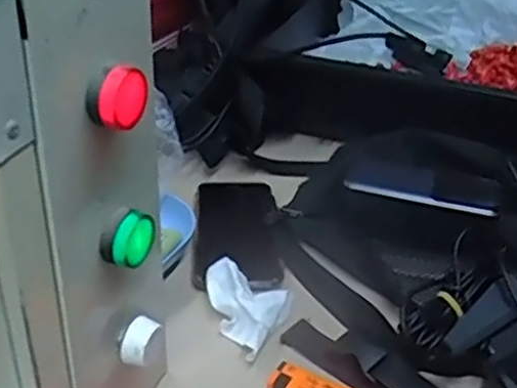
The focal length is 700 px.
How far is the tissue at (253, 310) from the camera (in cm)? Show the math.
Endpoints: (207, 269), (280, 324)
True span ≈ 6.5 cm
Span in pixels = √((280 - 207)² + (324 - 269)²) = 91 px
Depth = focal length × true span / span in pixels = 700 × 6.5 / 91 = 50.0 cm
